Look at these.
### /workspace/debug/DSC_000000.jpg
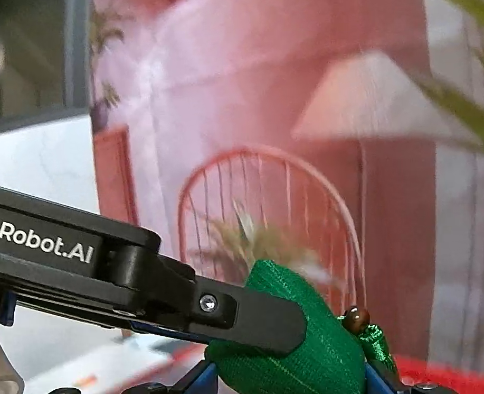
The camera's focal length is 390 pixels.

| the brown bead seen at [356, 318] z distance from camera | 134 mm. |
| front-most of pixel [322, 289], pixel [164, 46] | Pixel [322, 289]. |
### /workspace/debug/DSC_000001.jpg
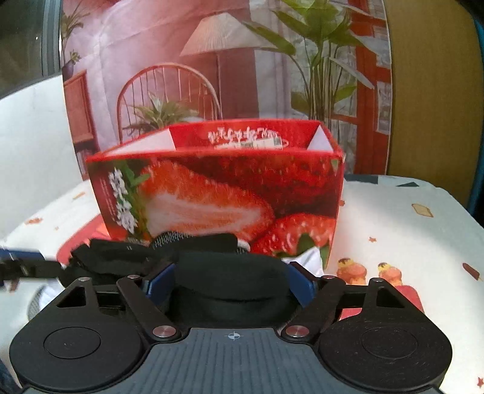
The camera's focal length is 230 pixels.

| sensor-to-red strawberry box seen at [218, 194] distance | 218 mm. |
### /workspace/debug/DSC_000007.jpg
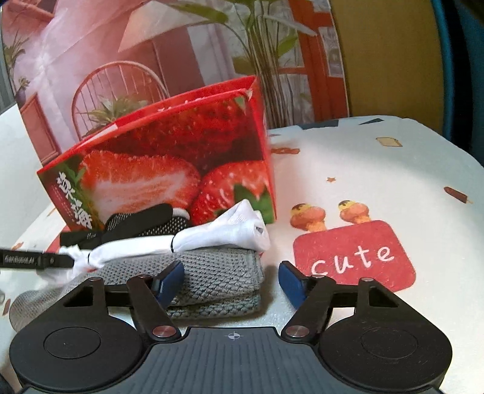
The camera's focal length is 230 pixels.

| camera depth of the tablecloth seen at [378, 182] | 230 mm. |
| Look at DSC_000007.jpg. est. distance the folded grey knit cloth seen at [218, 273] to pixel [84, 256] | 181 mm. |
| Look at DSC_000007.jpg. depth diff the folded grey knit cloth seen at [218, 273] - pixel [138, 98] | -464 mm. |
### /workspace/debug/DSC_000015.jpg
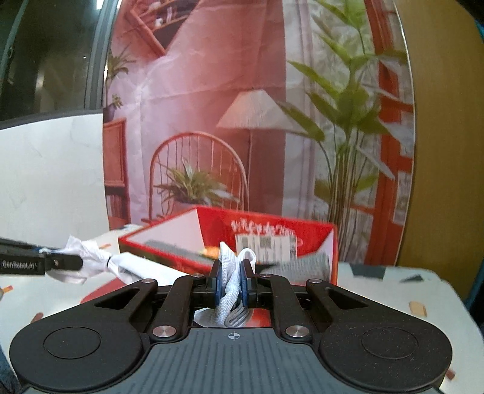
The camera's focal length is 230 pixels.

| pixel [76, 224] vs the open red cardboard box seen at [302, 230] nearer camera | The open red cardboard box seen at [302, 230]. |
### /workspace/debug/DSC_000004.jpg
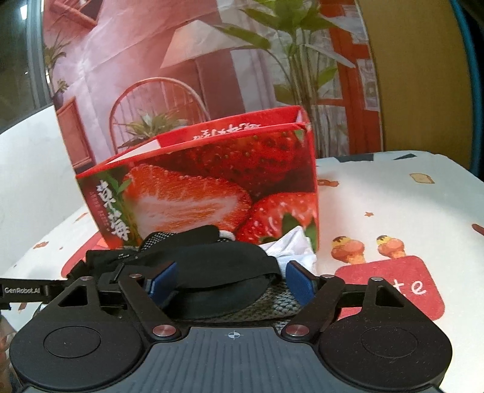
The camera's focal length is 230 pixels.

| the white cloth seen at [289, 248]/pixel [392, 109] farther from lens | Pixel [392, 109]. |
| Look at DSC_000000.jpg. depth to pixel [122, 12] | 893 mm. |
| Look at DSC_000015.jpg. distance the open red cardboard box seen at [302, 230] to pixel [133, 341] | 408 mm. |
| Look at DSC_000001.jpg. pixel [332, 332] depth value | 53 mm. |
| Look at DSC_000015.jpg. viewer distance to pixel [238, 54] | 609 mm. |
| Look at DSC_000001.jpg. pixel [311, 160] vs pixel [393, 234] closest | Pixel [311, 160]. |
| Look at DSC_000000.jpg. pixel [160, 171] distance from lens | 854 mm. |
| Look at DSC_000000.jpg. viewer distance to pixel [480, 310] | 460 mm. |
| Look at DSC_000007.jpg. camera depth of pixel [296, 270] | 114 mm. |
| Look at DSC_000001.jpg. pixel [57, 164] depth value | 942 mm. |
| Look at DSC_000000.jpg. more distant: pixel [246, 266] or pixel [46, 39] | Pixel [46, 39]. |
